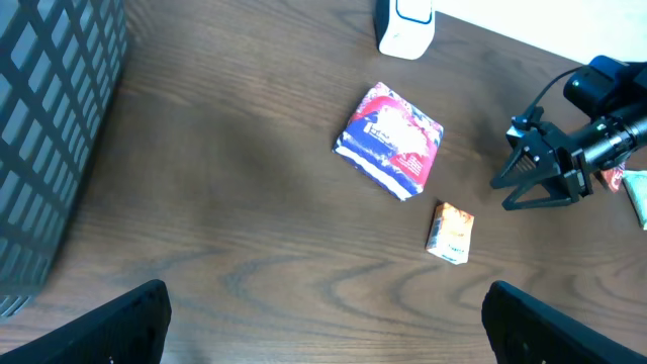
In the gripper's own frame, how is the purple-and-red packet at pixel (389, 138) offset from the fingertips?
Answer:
Right by 3.6 inches, then down by 3.0 inches, then forward by 14.7 inches
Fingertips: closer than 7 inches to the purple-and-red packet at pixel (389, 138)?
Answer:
No
